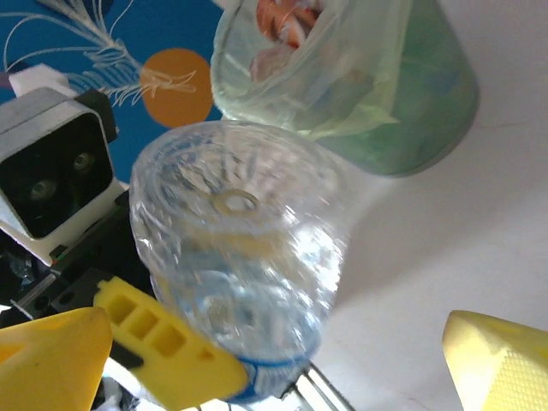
Query: How much more depth does pixel (x=517, y=93) have than pixel (x=96, y=331)? Answer in cm.
Result: 33 cm
Query: When you look at this photo, can you tell me which of the two, pixel (x=340, y=55) or pixel (x=500, y=132), is positioned farther away from the camera that took it?
Result: pixel (x=500, y=132)
Query: Looking at this photo, what's the depth of pixel (x=408, y=256)? Answer in cm.
Result: 46 cm
Query: Which one is closer to the lens, pixel (x=395, y=91) or pixel (x=533, y=44), in this image?
Result: pixel (x=395, y=91)
Query: I'd like to know the distance between pixel (x=517, y=93) and pixel (x=340, y=55). Answer in cm.
Result: 29 cm
